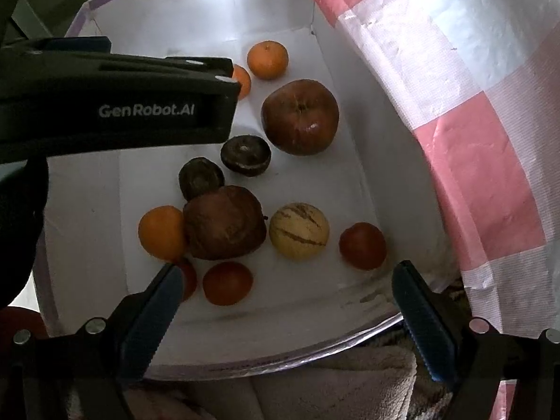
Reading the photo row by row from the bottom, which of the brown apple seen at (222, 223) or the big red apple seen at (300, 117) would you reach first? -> the brown apple
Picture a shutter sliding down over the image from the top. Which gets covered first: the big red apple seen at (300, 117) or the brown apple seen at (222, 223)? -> the big red apple
